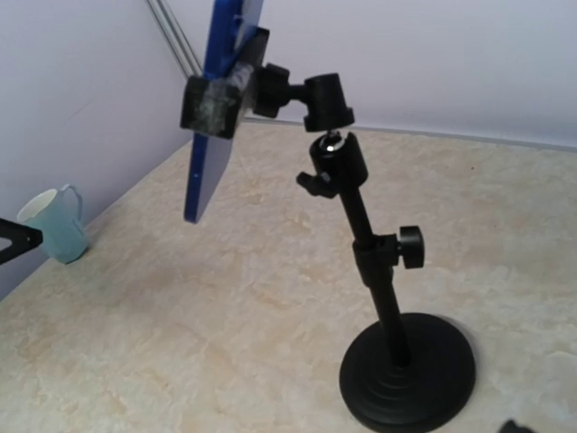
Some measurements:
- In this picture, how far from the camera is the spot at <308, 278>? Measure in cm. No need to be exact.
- Its depth is about 51 cm.
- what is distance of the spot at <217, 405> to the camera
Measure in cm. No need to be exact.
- The camera is 42 cm from the spot at <217, 405>.
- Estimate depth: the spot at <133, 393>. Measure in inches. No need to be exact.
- I'd estimate 18 in.
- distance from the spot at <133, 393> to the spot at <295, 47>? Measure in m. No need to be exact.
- Looks like 0.58 m.
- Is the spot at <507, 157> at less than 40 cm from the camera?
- no
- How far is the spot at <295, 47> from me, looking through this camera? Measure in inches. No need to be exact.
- About 30 in from the camera.
